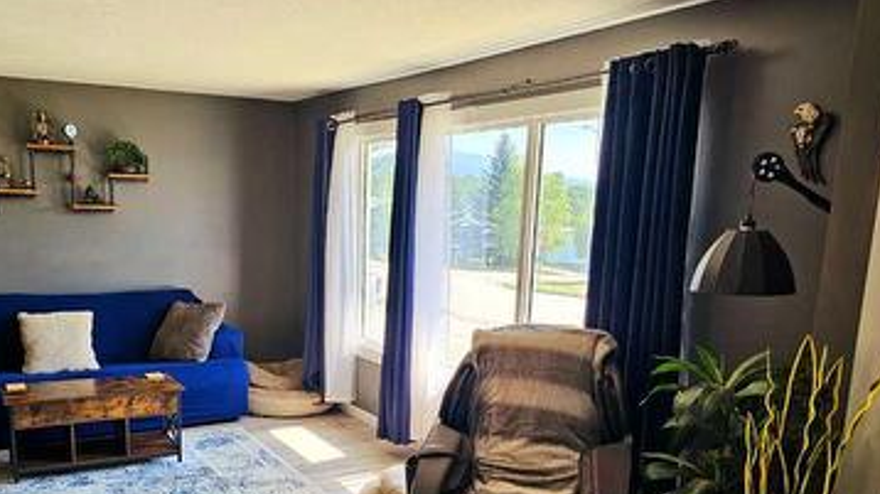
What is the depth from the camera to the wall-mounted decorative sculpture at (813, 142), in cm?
242.2
